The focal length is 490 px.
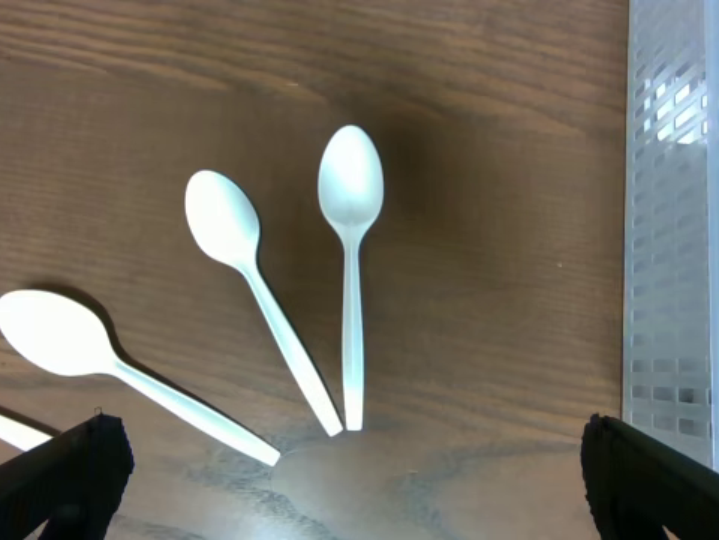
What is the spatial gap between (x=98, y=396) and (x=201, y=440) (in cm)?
6.1

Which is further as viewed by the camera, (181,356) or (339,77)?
(339,77)

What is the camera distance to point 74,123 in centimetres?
28.7

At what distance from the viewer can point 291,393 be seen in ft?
0.86

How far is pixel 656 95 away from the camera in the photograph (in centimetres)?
26.6

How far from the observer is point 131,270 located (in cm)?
27.1

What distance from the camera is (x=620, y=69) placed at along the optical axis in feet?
1.02

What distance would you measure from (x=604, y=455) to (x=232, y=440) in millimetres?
210

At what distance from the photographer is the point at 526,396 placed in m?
0.27

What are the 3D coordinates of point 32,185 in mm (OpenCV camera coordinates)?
(-191, -49, 278)

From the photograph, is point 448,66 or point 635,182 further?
point 448,66

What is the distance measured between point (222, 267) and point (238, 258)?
0.44 inches

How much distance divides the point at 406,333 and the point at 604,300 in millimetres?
116

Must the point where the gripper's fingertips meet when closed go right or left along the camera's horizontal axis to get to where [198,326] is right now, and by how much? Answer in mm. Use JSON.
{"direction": "left", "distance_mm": 86}

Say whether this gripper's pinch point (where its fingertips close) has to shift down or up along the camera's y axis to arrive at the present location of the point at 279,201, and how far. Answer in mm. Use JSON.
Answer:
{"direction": "up", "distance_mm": 74}

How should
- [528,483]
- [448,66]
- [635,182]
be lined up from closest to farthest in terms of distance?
[528,483] < [635,182] < [448,66]

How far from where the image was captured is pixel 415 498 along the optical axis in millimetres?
255

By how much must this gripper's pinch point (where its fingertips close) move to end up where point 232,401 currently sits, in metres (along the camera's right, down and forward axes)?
(-0.065, 0.037, 0.165)

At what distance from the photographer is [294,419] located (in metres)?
0.26

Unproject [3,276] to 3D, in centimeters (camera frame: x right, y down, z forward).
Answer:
(-20.0, 0.4, 26.7)

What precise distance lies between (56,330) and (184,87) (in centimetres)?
15.9

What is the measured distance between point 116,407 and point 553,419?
0.24 meters

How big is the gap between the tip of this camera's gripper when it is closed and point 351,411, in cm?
17.2

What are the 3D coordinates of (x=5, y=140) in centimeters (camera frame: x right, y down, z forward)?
(-21.1, -7.7, 28.3)

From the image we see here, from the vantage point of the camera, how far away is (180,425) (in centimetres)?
25.7

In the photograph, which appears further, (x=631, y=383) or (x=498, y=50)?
(x=498, y=50)

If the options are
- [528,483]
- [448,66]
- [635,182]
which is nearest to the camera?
[528,483]
